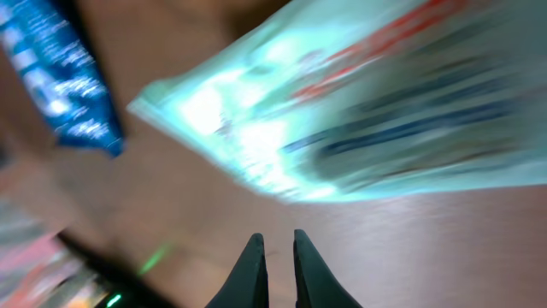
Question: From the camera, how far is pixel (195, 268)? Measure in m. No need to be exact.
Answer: 0.27 m.

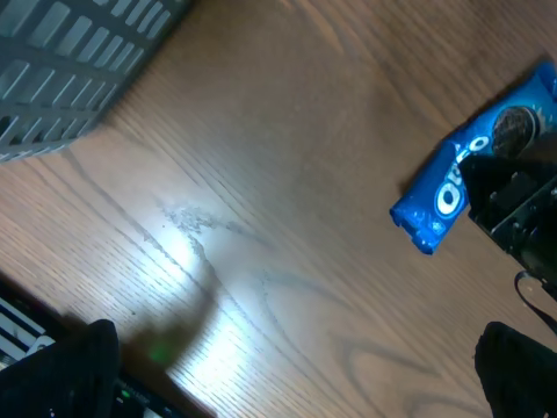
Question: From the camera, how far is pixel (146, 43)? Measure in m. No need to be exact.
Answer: 0.31 m.

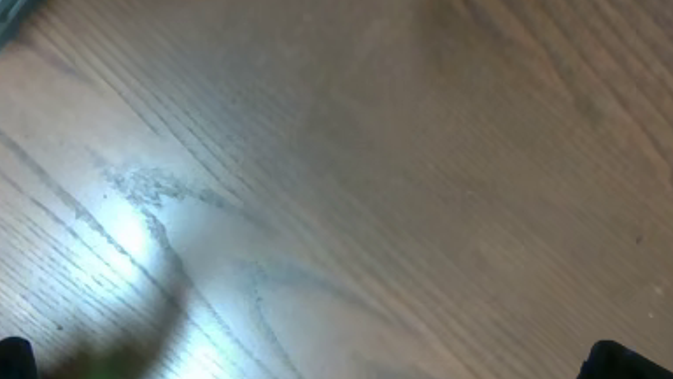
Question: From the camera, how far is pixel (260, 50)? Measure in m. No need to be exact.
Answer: 0.35 m.

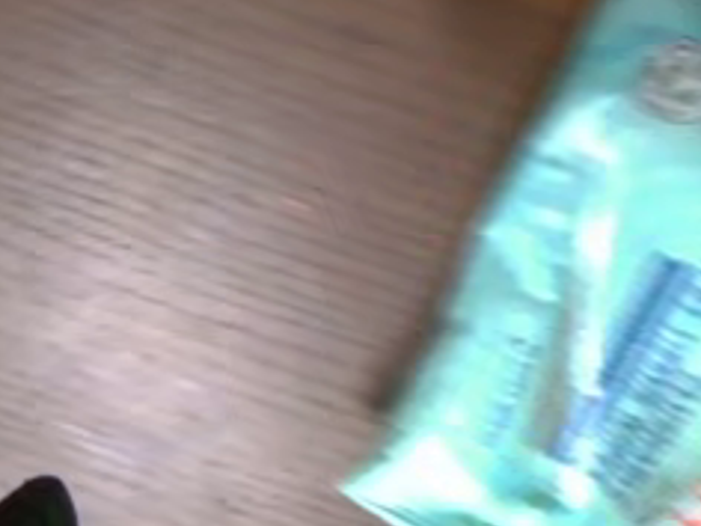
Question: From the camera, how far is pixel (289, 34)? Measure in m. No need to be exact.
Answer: 0.18 m.

